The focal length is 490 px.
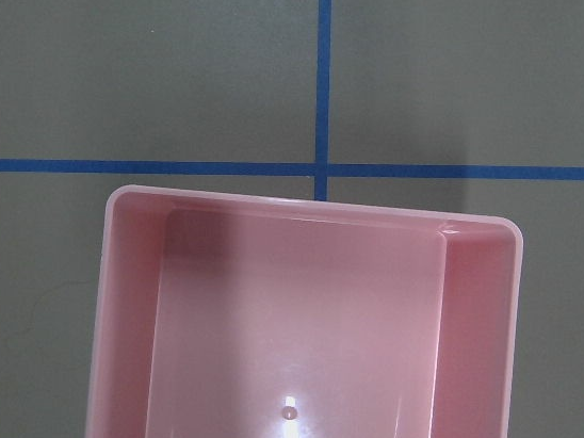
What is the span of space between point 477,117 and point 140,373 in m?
0.33

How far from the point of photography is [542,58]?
394 mm

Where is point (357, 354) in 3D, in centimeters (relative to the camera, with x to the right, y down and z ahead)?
(5.1, 10.7, 39.2)

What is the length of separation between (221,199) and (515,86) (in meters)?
0.26

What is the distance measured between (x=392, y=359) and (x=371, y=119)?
190 mm

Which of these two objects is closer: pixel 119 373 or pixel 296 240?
pixel 119 373

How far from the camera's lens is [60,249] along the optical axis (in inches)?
15.53

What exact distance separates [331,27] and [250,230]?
17.5 centimetres

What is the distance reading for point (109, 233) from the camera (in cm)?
29.1

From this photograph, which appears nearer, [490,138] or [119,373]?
[119,373]

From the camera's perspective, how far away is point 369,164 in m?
0.39

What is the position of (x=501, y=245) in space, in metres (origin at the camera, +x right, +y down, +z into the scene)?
(0.129, 0.016, 0.308)

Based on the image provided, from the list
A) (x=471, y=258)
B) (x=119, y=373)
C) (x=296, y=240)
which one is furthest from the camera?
(x=296, y=240)

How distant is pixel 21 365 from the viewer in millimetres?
395

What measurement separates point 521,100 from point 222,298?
28.5 centimetres

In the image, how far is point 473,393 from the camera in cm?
33.0

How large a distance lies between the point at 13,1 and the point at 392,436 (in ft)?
1.53

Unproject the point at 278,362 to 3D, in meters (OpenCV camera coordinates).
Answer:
(-0.011, 0.114, 0.392)

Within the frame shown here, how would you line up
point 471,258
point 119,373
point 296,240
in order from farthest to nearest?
point 296,240 → point 471,258 → point 119,373

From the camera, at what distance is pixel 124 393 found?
1.105 feet

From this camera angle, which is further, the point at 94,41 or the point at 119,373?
the point at 94,41

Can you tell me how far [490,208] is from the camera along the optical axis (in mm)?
395

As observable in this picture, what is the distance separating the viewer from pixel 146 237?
13.80 inches
